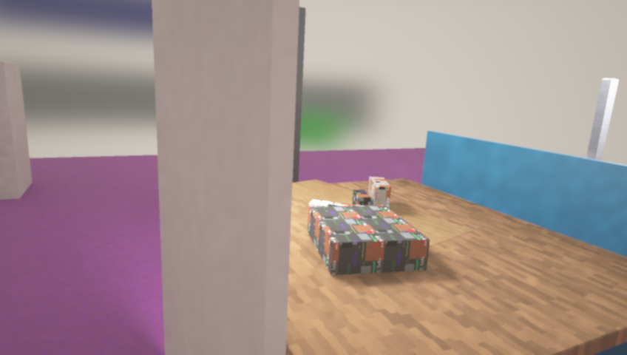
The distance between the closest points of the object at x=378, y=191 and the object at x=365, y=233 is 0.11 m.
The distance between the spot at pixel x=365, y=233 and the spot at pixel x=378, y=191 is 0.33 m.
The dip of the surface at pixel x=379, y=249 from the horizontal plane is 90°.
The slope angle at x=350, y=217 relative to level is 0°.
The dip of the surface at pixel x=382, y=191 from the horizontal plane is 90°.
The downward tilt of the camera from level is 13°.
